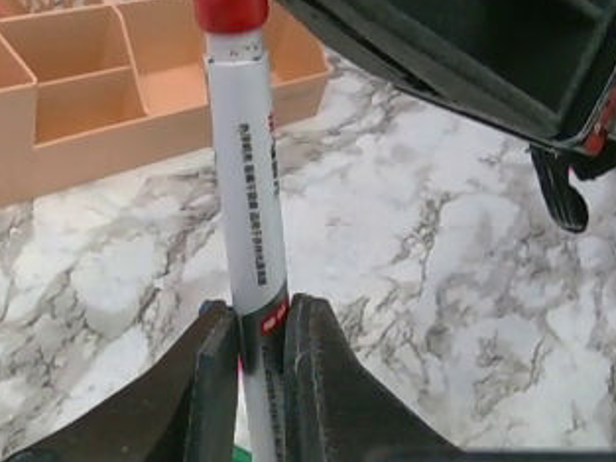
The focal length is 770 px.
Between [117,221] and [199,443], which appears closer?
[199,443]

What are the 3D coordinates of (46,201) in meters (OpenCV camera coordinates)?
(-0.163, -0.018, 0.477)

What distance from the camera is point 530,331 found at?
1.674ft

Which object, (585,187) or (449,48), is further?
(585,187)

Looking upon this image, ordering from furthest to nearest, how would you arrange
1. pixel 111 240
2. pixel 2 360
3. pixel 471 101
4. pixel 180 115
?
pixel 180 115 > pixel 111 240 > pixel 2 360 > pixel 471 101

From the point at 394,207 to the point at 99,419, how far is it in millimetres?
484

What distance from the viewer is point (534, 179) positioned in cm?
63.7

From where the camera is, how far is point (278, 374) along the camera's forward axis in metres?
0.140

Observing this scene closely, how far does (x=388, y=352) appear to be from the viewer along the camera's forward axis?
0.465 meters

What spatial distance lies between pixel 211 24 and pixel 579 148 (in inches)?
3.22

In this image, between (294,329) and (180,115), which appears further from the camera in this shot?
(180,115)

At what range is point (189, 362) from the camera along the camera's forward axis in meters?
0.108

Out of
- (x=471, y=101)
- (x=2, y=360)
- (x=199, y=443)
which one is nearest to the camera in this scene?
(x=199, y=443)

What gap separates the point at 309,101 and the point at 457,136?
0.450 ft

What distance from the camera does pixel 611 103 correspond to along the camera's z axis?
15.0 centimetres

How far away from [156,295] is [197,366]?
350 mm

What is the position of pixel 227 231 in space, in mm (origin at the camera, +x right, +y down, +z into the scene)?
(-13, 0, 127)

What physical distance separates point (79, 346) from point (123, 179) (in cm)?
13.7

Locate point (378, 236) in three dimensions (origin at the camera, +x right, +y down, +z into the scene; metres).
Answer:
(0.049, 0.004, 0.535)

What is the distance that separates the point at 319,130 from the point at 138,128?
164 mm

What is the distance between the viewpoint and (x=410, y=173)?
1.964 ft

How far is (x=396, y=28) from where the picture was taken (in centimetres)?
12.4

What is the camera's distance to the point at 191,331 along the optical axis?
122mm
